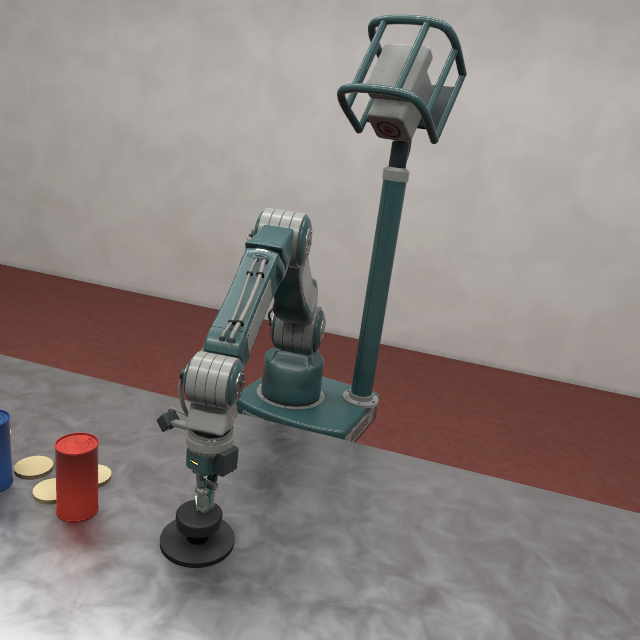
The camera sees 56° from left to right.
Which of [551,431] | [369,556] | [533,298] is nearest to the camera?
[369,556]

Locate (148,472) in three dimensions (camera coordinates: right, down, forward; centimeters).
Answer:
(-30.0, 26.7, 104.5)

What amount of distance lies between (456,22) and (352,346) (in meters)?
2.148

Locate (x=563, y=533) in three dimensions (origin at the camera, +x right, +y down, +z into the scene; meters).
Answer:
(0.418, 0.366, 1.023)

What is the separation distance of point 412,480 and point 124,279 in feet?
13.268

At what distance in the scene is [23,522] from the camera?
0.889 meters

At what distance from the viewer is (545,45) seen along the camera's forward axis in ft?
11.488

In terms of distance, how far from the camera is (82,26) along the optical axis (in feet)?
13.888

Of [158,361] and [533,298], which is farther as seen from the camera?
[533,298]

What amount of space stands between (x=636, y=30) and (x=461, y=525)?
3.441 m

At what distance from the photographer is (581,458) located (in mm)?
3055

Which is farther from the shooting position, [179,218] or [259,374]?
[179,218]

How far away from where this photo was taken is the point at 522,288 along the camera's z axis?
3924 millimetres

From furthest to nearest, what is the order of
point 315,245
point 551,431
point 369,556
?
point 315,245 → point 551,431 → point 369,556

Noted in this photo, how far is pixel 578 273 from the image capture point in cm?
380.5

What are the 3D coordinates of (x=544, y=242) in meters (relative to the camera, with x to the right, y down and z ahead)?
(1.434, -0.495, 3.807)

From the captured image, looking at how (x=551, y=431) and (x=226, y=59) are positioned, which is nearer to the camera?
(x=551, y=431)

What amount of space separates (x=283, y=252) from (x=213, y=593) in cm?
51.1

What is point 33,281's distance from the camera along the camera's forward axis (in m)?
4.685

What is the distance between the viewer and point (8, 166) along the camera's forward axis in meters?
4.722

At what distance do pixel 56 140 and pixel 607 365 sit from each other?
428.4 cm

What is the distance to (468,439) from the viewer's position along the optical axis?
3.101m

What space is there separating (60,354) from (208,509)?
293.0 cm
